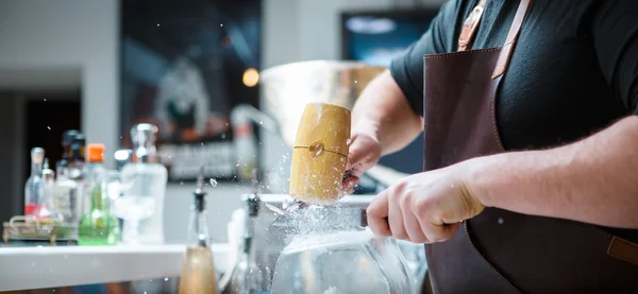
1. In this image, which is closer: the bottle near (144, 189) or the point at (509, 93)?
the point at (509, 93)
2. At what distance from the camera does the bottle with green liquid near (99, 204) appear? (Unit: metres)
2.29 metres
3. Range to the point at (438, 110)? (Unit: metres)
1.71 metres
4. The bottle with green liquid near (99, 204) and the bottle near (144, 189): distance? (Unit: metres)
0.13 metres
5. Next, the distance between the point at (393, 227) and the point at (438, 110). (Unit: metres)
0.27 metres
